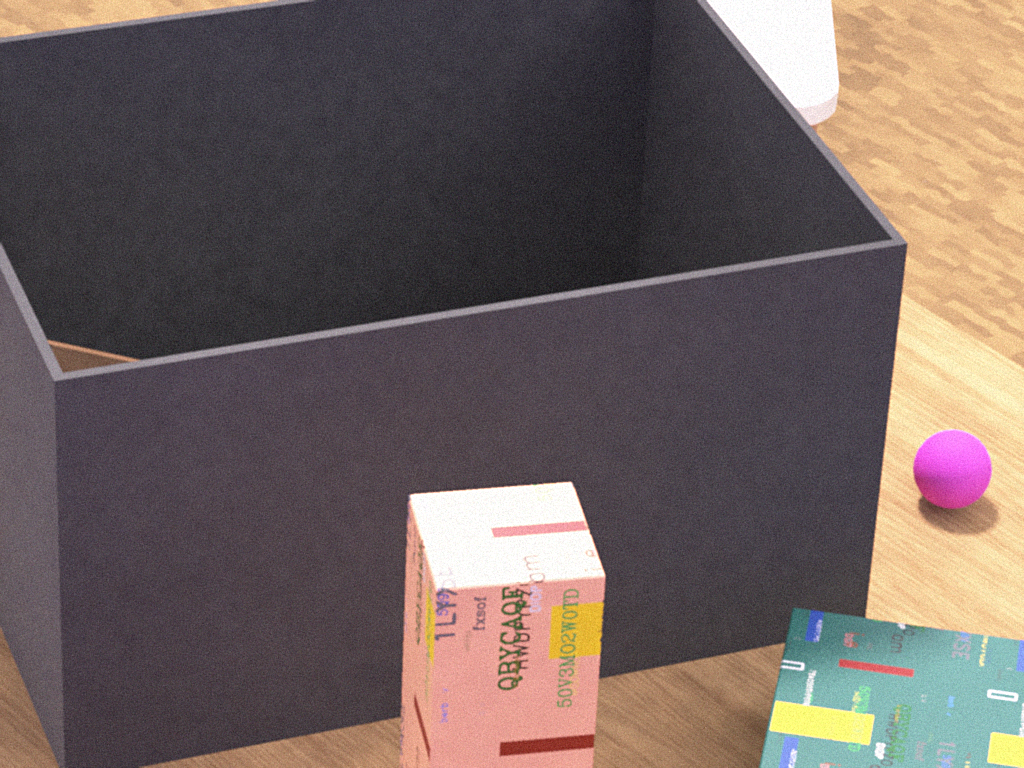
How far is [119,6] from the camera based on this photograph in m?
4.277

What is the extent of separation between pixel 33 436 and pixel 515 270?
0.430 metres

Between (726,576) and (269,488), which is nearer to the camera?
(269,488)

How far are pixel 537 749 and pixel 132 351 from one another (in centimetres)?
49.2

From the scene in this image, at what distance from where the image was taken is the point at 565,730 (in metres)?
1.658

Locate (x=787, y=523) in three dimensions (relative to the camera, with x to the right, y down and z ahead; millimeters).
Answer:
(130, 66, 1893)

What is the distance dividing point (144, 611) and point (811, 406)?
32.5cm

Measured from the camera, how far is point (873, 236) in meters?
1.849

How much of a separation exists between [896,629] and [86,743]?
1.232ft

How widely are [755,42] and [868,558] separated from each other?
1.436 metres

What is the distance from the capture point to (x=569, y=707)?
1.651 m

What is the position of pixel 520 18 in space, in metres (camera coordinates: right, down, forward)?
(0.004, -0.187, 2.045)

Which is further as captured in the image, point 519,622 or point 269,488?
point 269,488

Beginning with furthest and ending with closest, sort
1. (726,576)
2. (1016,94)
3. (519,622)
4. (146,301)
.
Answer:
(1016,94) > (146,301) > (726,576) > (519,622)

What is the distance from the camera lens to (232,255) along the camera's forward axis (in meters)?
2.062

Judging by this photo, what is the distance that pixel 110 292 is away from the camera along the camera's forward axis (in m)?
2.049

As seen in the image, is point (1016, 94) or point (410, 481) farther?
point (1016, 94)

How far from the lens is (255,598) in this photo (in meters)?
1.806

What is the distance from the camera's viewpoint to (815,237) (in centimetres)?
191.5

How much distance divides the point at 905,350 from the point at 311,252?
12.97 inches

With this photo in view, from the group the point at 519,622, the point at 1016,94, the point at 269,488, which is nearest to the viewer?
the point at 519,622

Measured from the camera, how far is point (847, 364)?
1853 mm

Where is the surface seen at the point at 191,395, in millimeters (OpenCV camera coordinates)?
(-139, 5, 1733)
